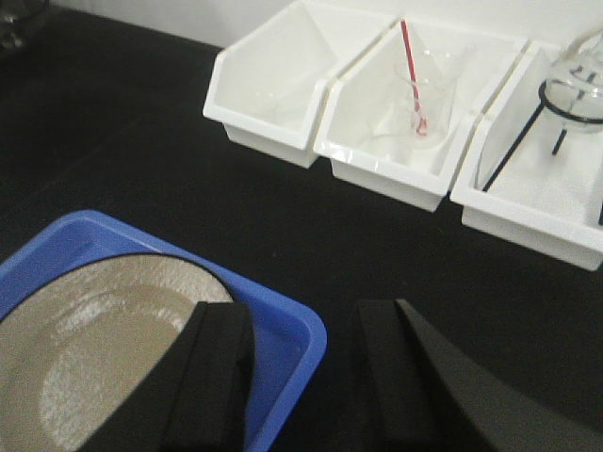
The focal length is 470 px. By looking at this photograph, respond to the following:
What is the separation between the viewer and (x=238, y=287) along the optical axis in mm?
446

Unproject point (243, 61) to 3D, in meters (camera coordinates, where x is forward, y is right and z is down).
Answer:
(0.599, -0.072, -0.190)

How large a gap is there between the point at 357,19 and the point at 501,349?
0.465m

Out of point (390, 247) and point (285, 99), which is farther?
point (285, 99)

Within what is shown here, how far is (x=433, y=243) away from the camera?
1.680ft

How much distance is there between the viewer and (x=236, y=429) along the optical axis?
3.32 inches

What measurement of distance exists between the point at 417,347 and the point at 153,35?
0.908m

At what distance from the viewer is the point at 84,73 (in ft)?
2.593

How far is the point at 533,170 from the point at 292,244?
29.5cm

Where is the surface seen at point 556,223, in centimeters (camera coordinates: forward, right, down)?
(44.3, 24.0, 1.2)

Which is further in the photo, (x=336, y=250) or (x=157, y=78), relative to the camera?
(x=157, y=78)

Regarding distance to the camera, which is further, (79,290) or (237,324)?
(79,290)

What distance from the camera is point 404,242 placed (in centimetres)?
51.6

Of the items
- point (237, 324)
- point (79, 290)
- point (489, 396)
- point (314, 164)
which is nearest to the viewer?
point (489, 396)

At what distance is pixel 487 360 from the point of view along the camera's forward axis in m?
0.419

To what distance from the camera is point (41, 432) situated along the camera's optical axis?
36.7 centimetres

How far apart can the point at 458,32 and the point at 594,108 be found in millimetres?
225

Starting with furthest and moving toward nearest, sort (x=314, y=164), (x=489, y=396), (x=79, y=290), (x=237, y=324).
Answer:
(x=314, y=164), (x=79, y=290), (x=237, y=324), (x=489, y=396)

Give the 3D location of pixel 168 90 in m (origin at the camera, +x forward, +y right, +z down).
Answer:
(0.750, -0.210, -0.191)

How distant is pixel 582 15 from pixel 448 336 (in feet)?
1.224

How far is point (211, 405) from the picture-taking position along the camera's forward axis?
79 millimetres

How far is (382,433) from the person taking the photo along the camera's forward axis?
78 mm

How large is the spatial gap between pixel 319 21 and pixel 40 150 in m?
0.434
